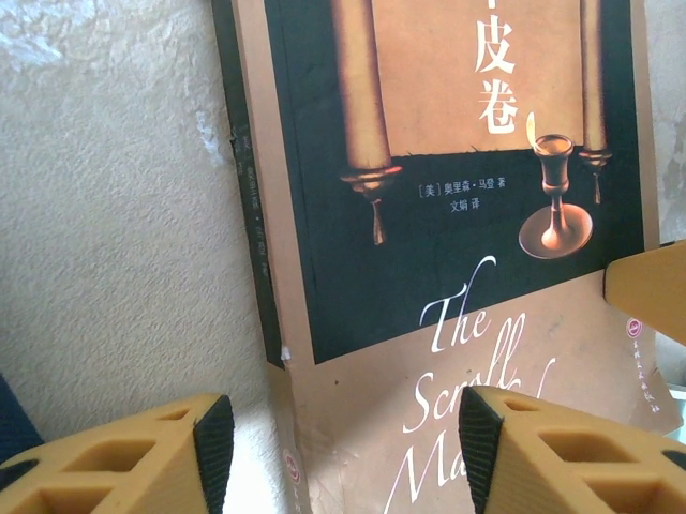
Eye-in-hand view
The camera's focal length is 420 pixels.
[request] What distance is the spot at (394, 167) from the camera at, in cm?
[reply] 10.0
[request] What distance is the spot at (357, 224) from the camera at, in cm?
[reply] 9.6
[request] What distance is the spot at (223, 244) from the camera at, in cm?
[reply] 9.6
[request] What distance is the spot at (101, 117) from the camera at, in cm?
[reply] 8.4
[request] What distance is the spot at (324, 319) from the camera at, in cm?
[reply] 9.3
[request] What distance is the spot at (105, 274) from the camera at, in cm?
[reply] 8.5
